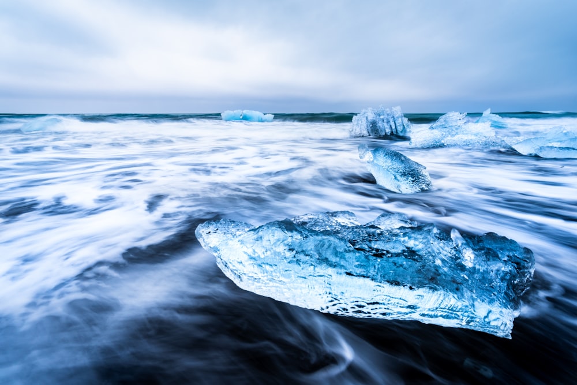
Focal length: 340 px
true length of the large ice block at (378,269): 110.0 cm
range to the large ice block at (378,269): 109.2 cm
